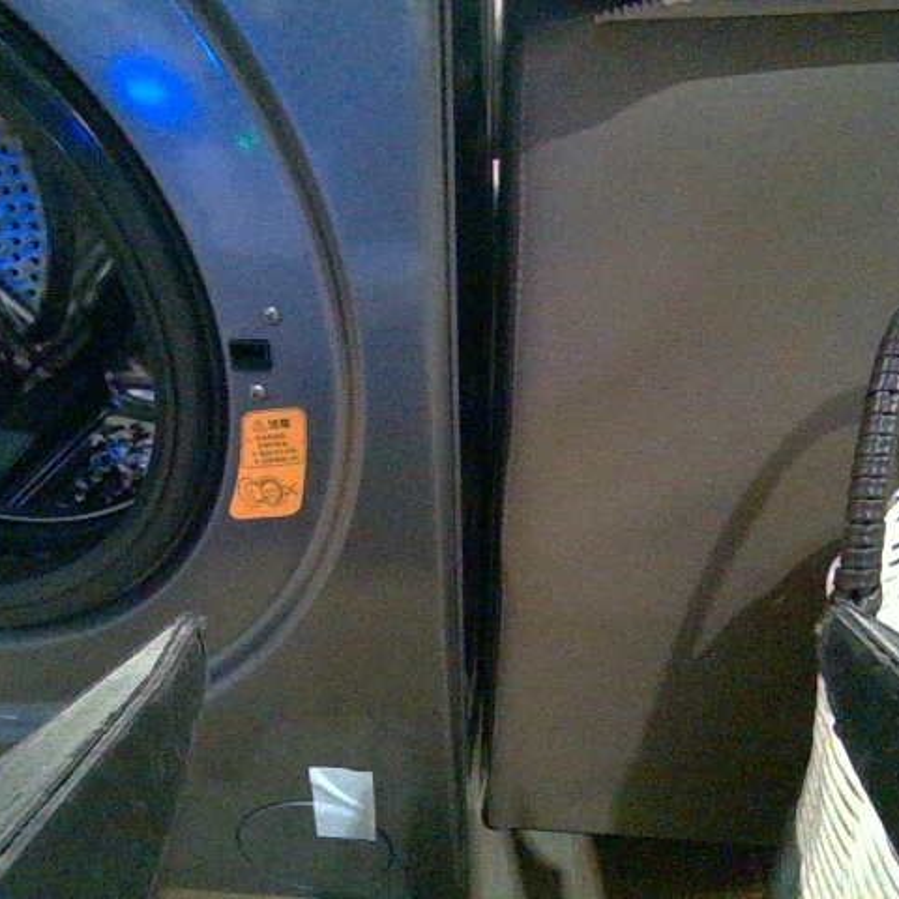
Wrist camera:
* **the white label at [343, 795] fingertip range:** 0.425 m
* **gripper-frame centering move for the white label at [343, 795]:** 0.066 m to the left, 0.353 m down
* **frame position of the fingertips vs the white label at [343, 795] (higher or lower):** higher
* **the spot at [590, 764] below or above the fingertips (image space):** below
